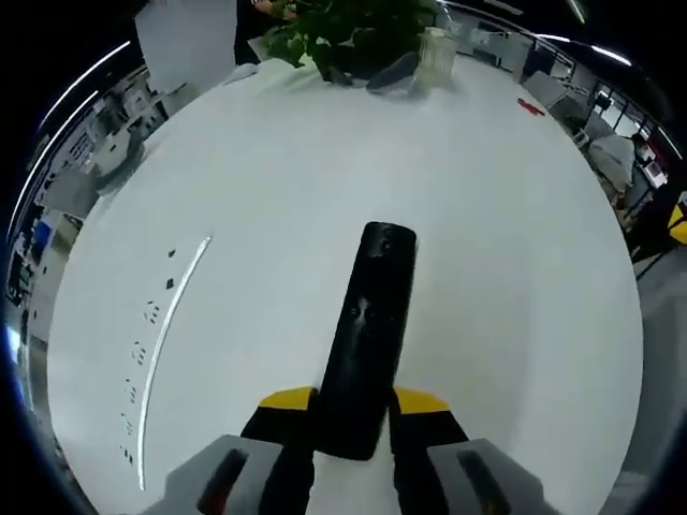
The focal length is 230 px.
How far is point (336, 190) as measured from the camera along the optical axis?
0.648 ft

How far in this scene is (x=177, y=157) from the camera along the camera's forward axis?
0.259 metres

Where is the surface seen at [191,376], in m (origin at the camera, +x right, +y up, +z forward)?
(-0.130, -0.081, 0.132)

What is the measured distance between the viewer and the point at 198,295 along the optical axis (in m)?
0.159

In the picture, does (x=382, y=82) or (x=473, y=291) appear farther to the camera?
(x=382, y=82)

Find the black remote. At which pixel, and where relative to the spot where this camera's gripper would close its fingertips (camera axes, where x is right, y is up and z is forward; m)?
(369, 335), offset (0.010, 0.017, -0.004)

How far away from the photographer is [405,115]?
26.3cm

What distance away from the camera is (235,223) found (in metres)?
0.187

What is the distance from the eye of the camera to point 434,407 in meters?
0.080

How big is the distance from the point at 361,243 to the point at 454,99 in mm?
396

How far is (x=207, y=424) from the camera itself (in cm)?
11.7

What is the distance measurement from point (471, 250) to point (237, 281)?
19.1 cm

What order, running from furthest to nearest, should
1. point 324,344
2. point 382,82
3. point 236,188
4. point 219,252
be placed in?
1. point 382,82
2. point 236,188
3. point 219,252
4. point 324,344

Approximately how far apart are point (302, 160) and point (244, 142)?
11.7cm

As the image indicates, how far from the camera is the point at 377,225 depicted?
0.149 meters

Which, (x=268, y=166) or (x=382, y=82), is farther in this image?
(x=382, y=82)

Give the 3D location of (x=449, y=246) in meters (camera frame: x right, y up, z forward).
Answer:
(0.076, 0.022, 0.172)

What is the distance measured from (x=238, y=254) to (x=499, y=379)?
228 mm
